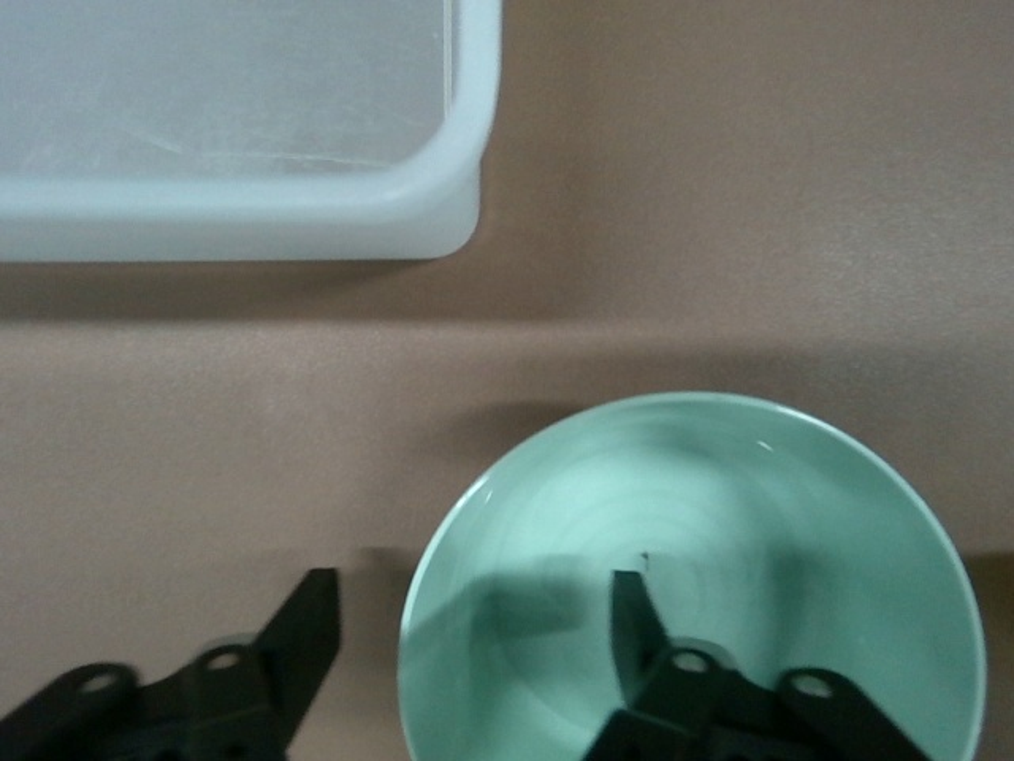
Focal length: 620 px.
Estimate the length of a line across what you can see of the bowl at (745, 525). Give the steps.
Real size ~ 11.3 cm
Edges: (414, 577), (967, 577)
Size in pixels = 967 - 414 = 553 px
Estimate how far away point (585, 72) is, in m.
0.16
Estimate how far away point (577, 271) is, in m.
0.16
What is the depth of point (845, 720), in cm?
9.4
